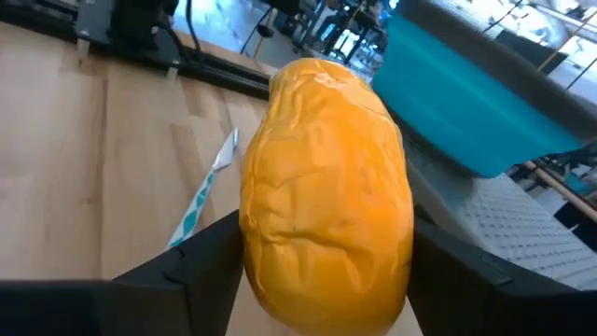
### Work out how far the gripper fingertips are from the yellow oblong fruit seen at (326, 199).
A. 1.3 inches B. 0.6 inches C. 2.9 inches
A

